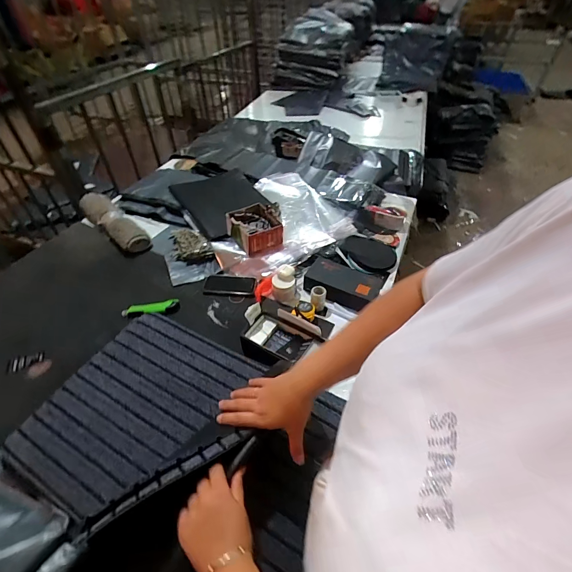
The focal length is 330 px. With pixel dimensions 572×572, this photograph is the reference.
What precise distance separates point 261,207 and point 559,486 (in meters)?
1.015

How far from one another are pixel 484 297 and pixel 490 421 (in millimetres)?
99

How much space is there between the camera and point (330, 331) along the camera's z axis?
908 mm

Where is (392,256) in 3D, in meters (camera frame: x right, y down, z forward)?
(0.361, -0.100, 1.114)

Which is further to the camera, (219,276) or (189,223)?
(189,223)

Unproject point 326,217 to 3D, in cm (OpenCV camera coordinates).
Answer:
(14.5, -24.5, 118.0)

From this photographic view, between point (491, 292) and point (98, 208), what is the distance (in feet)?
4.204

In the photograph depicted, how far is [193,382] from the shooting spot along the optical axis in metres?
0.706

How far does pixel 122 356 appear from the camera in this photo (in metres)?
0.748

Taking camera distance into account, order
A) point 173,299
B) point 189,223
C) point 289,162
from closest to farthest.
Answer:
point 173,299, point 189,223, point 289,162

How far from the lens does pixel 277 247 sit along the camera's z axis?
3.483ft

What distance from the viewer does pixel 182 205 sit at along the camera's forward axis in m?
1.210

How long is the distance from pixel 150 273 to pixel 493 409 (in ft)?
3.192

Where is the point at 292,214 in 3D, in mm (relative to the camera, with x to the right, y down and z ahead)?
(22, -254, 1173)

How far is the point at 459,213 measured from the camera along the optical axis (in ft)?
8.548

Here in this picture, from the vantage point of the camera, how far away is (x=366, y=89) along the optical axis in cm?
250.9

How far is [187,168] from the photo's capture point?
1.475 m

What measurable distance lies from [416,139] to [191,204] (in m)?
1.373

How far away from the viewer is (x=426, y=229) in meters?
2.385

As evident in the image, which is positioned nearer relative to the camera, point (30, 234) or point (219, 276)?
point (219, 276)

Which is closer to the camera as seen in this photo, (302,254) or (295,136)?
(302,254)

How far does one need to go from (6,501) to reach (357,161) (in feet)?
4.994

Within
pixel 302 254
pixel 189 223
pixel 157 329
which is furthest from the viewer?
pixel 189 223
